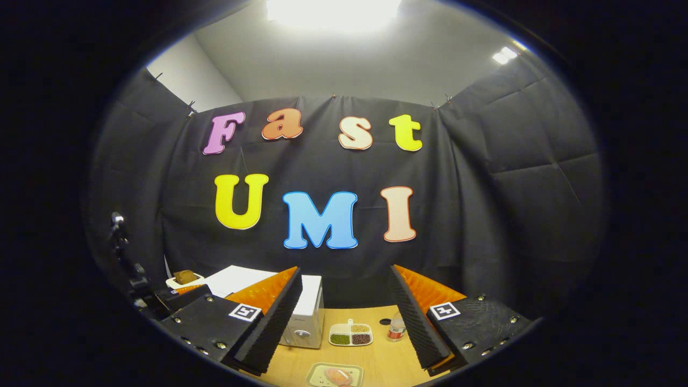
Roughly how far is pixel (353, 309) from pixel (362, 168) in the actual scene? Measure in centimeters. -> About 77.6 centimeters, straight-line.
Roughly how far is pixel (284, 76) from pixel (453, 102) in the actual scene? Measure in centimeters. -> About 207.2 centimeters, straight-line.
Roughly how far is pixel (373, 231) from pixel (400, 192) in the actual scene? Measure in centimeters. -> About 25.7 centimeters, straight-line.
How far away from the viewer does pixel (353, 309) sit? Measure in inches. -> Roughly 25.0 inches from the viewpoint.
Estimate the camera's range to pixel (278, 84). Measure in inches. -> Looks like 68.9 inches.
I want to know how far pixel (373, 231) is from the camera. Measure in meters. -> 0.778 meters, roughly.
